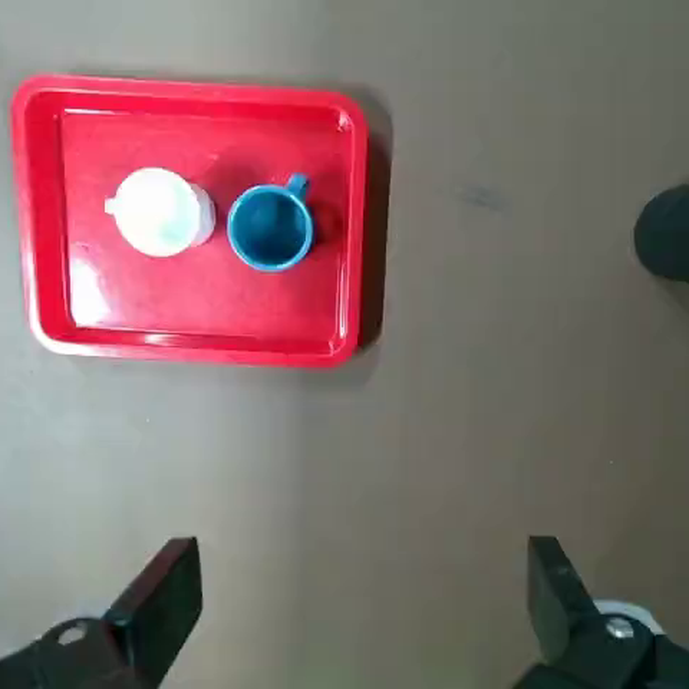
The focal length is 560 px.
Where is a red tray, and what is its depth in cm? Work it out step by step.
Position in the image: (105, 300)
Edge pixels: (20, 213), (362, 229)
Apparent span = √((362 - 20)² + (229 - 213)²) = 342 px
Physical span ≈ 32.9 cm
Distance from the camera = focal length · physical span / apparent span = 560 · 32.9 / 342 = 53.9 cm
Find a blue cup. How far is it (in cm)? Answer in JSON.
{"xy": [272, 228], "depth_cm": 55.6}
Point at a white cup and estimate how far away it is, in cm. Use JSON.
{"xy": [162, 214], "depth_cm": 50.9}
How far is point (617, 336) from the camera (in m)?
0.591
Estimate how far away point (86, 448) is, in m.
0.609
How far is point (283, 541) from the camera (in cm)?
63.4
